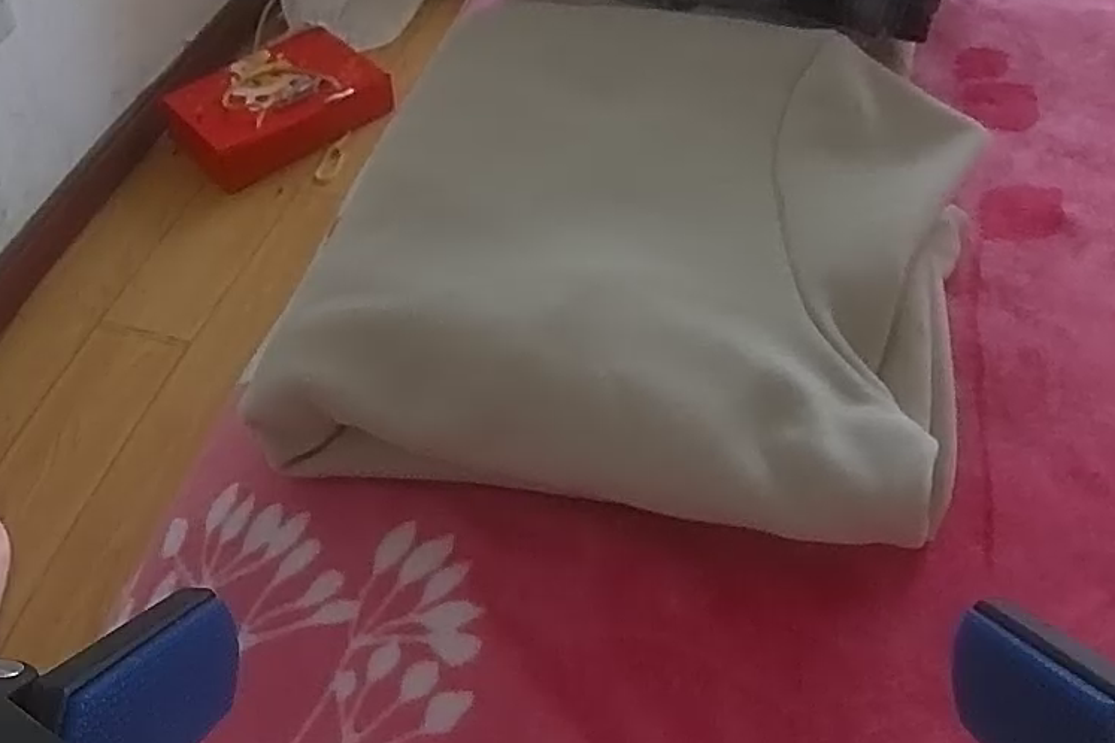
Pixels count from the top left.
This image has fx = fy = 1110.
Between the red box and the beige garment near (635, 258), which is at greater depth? red box
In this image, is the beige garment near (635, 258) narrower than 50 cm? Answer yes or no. Yes.
